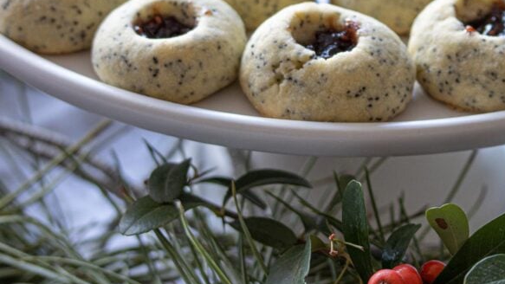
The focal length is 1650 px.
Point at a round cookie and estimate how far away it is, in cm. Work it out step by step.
Position in the image: (326, 66)
Endpoints: (243, 59), (414, 74)
Apparent span = sqrt((414 - 243)**2 + (74 - 59)**2) = 172 px
Physical span ~ 4.2 cm
Distance from the camera = focal length * physical span / apparent span = 1650 * 4.2 / 172 = 40.3 cm
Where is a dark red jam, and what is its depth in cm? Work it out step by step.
Position in the image: (162, 27)
Endpoints: (133, 28), (194, 27)
Apparent span = sqrt((194 - 133)**2 + (28 - 27)**2) = 61 px
Physical span ~ 1.5 cm
Distance from the camera = focal length * physical span / apparent span = 1650 * 1.5 / 61 = 40.6 cm
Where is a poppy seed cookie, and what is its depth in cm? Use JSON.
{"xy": [494, 50], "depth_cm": 41.1}
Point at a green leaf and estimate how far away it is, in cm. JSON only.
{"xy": [491, 243], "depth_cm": 36.2}
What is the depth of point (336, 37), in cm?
41.5
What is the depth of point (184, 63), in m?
0.41
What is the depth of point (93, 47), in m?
0.42
